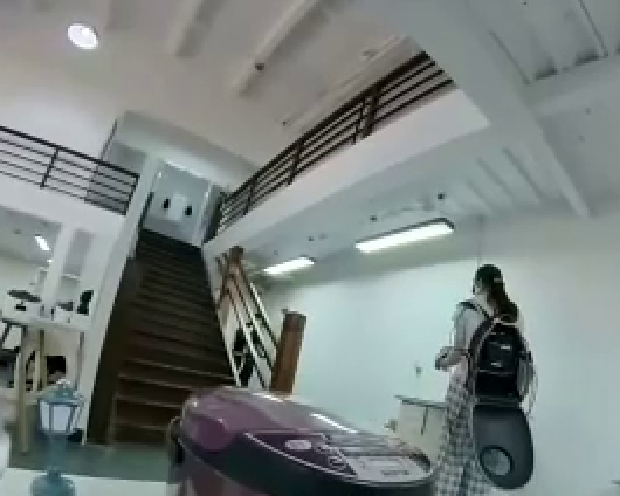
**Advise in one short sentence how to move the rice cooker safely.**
Keep it upright and support its body from both sides, rather than lifting it by the lid.

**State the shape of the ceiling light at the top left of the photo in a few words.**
round

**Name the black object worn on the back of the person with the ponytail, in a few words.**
a backpack

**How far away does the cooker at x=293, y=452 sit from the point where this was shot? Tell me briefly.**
It's about 0.25 m away.

